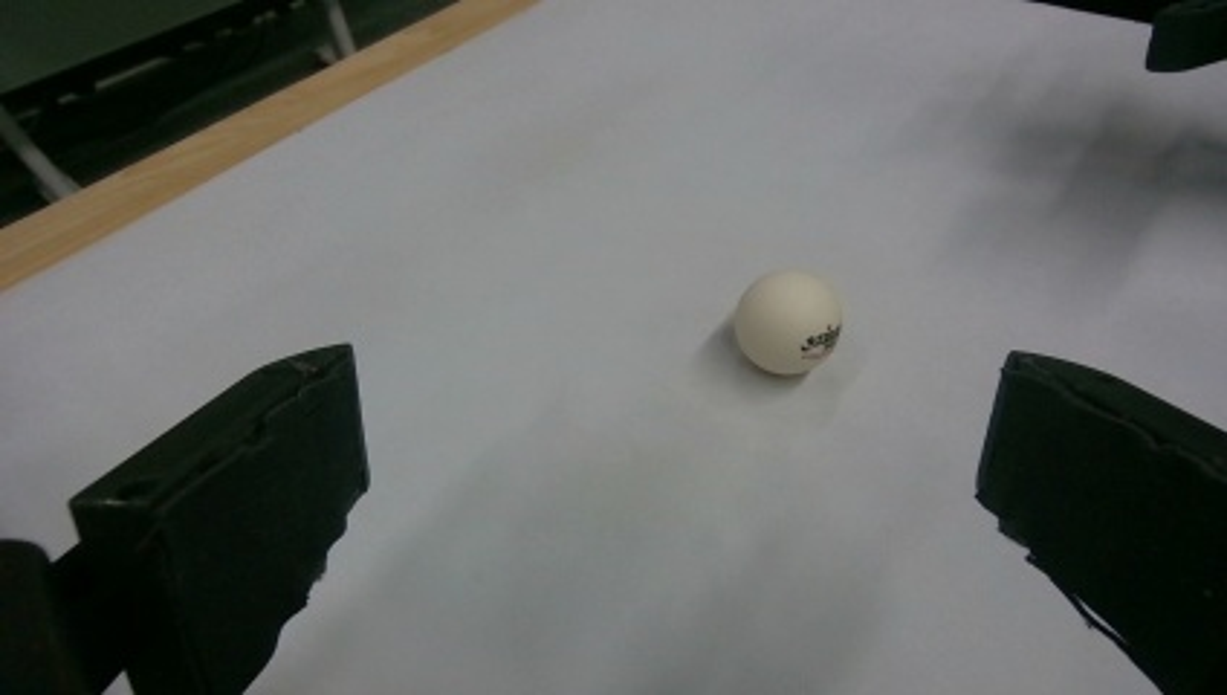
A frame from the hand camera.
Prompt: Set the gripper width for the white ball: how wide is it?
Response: 3.8 cm

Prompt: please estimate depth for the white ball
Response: 22.4 cm

